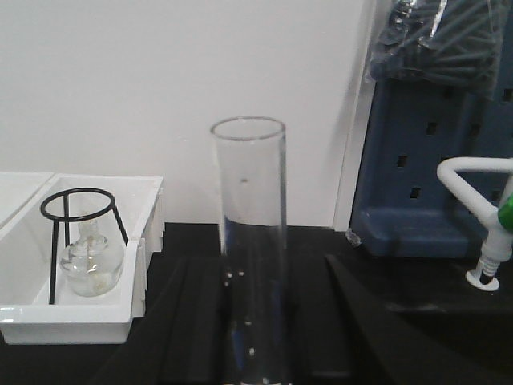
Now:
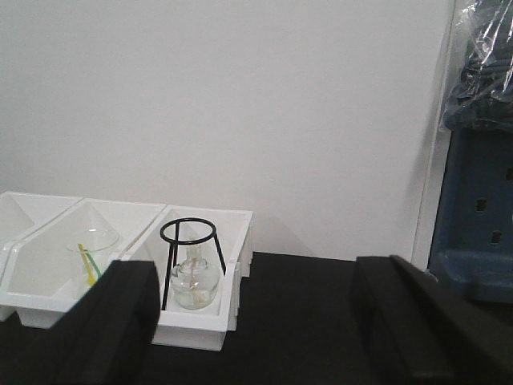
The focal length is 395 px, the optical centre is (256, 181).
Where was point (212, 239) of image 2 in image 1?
[110, 212]
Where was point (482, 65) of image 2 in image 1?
[411, 7]
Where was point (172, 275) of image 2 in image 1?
[62, 260]
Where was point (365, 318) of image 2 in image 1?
on the gripper
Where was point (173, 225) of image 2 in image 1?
[60, 198]
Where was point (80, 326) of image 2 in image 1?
on the gripper
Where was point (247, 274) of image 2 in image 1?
[158, 249]
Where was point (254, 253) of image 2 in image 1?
[166, 224]
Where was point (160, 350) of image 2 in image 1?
[49, 351]
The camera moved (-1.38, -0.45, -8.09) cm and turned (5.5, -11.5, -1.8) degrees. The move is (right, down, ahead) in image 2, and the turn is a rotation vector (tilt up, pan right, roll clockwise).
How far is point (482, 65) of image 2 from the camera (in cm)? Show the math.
Match in image 1: (411, 7)
Lens distortion: small
With the camera's turn undone = (411, 7) rotated by (-5.5, 11.5, 1.8) degrees = (509, 41)
Shift in x = 509 - 482 = 27 px
Pixels from centre = 509 - 256 = 253 px
Depth = (focal length * move right - pixels from centre * move ahead) / shift = (395 * (-1.38) - 253 * (-8.09)) / 27 = (-545.1 - (-2046.77)) / 27 = 1501.67 / 27 = 55.6 cm
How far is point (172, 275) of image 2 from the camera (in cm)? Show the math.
Match in image 1: (62, 260)
Lens distortion: small
With the camera's turn undone = (62, 260) rotated by (-5.5, 11.5, 1.8) degrees = (147, 288)
Shift in x = 147 - 172 = -25 px
Pixels from centre = 147 - 256 = -109 px
Depth = (focal length * move right - pixels from centre * move ahead) / shift = (395 * (-1.38) - (-109) * (-8.09)) / (-25) = (-545.1 - 881.81) / (-25) = -1426.91 / (-25) = 57.1 cm
